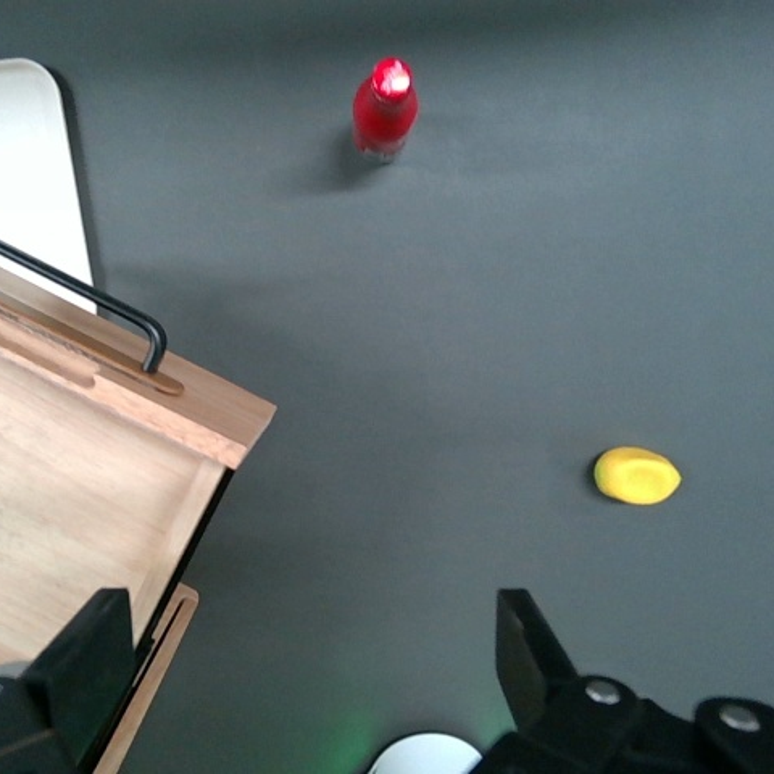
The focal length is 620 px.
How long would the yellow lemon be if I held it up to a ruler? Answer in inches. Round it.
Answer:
3
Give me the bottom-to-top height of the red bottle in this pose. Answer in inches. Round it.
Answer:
8
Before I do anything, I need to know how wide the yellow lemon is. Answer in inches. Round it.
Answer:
2
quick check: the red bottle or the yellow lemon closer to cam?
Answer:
red bottle
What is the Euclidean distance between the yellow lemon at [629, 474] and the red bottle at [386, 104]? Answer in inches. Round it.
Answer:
17
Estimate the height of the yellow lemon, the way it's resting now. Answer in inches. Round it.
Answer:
2
